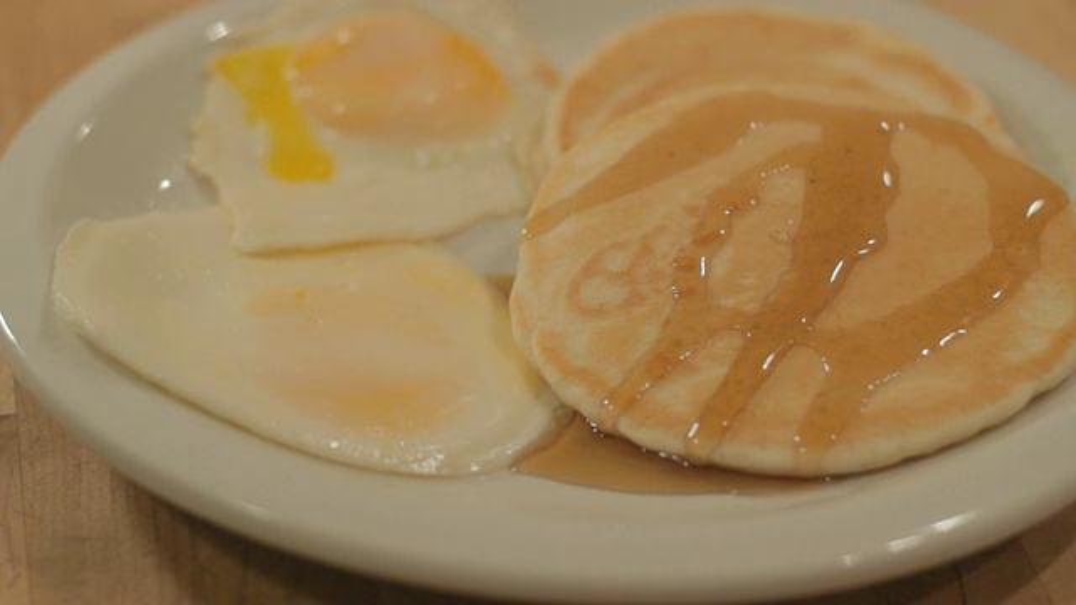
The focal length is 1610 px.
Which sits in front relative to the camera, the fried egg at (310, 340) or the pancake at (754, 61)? fried egg
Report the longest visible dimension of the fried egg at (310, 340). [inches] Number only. 4.1
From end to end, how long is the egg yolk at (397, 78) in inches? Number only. 2.2
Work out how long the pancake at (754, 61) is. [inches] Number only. 3.9
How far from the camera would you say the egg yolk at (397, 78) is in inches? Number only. 15.9
